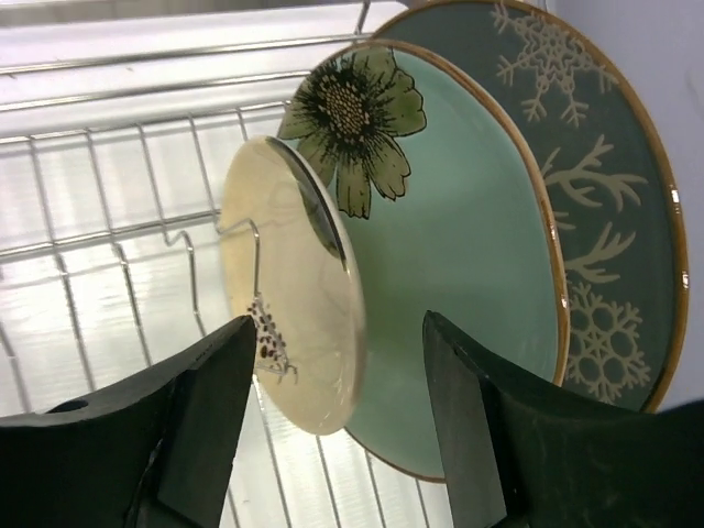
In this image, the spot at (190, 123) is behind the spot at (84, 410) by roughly 21.8 cm.
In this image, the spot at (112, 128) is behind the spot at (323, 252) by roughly 10.0 cm.
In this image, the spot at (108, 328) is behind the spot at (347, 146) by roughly 5.5 cm.
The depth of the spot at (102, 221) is 27.4 cm.
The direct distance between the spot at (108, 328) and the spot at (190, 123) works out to 14.3 cm.
